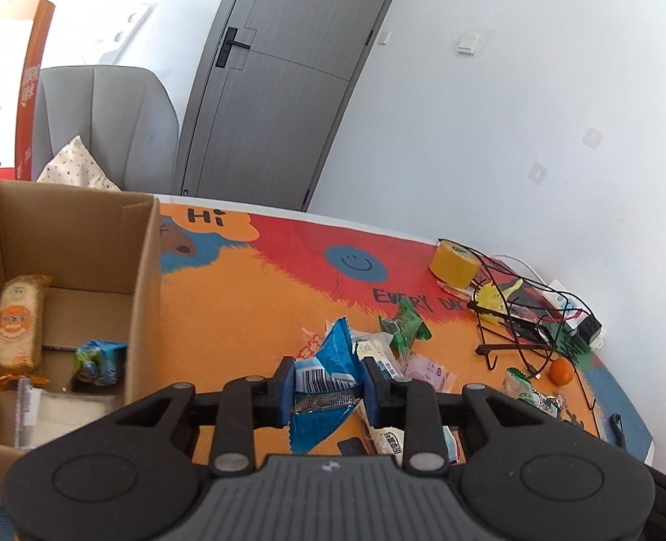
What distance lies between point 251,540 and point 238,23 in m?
1.905

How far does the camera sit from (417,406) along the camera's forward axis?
0.085 metres

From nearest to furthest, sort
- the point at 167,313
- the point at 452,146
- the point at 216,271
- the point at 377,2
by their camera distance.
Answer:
the point at 167,313 < the point at 216,271 < the point at 452,146 < the point at 377,2

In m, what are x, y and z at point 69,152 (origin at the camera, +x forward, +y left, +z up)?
(0.553, 0.605, 0.281)

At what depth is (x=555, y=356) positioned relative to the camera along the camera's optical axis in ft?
1.530

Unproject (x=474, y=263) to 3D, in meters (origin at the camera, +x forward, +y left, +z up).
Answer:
(0.513, -0.232, 0.013)

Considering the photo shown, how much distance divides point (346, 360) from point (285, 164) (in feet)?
6.343

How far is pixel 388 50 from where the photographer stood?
57.74 inches

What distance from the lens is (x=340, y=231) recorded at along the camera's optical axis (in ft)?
1.793

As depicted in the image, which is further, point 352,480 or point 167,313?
point 167,313

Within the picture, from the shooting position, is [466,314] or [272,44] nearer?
[466,314]

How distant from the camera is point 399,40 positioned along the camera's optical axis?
137.7cm

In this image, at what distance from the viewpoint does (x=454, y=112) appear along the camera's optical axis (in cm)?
105.9

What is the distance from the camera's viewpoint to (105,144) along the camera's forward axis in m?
0.662

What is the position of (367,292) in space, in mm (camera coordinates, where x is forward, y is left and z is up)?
(416, -43, -27)

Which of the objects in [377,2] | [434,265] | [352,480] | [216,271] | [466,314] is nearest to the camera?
[352,480]

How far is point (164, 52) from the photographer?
4.179 feet

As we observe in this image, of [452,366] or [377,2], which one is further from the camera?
[377,2]

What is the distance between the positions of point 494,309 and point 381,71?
1517 mm

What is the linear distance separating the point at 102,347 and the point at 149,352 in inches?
1.74

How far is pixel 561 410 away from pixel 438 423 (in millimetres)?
417

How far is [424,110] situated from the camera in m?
1.215

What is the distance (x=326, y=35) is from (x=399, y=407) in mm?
1961
